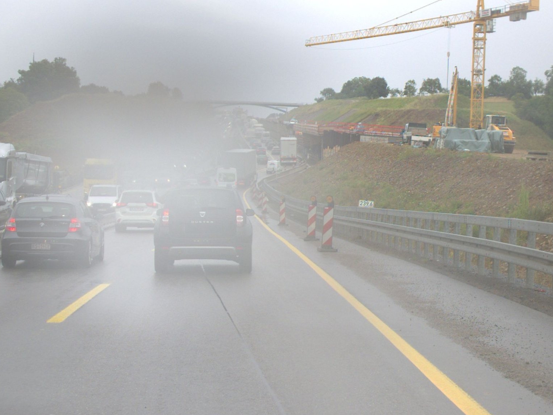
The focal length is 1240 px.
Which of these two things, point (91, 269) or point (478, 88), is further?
point (91, 269)

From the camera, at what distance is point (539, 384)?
9.28 metres

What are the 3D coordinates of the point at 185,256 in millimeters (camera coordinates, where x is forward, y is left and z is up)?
(21954, 1621, -867)

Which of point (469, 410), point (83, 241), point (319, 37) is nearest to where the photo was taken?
point (469, 410)

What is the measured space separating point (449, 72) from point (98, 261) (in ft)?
49.7

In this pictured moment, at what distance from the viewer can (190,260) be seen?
865 inches

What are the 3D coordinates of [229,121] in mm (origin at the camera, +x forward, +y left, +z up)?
(21838, 825, 1502)

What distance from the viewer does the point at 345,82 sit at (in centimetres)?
3302

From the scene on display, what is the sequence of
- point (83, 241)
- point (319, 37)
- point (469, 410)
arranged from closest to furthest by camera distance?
1. point (469, 410)
2. point (83, 241)
3. point (319, 37)

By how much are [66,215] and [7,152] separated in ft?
97.5

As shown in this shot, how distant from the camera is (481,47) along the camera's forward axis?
369 inches

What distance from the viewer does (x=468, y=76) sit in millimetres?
9193

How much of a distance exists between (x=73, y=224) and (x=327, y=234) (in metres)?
18.8

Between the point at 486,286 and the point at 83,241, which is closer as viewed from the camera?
the point at 486,286

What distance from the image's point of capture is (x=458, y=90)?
9309mm

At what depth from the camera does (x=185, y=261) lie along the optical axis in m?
21.9

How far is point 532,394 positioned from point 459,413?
21.6 inches

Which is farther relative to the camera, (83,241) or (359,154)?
(359,154)

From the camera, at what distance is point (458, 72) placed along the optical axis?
30.5 feet

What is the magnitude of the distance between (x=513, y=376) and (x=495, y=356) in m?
0.22

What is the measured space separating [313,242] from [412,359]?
21878 mm

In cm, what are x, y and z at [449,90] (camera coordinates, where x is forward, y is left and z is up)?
(936, -131, 88)

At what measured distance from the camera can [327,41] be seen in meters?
40.9
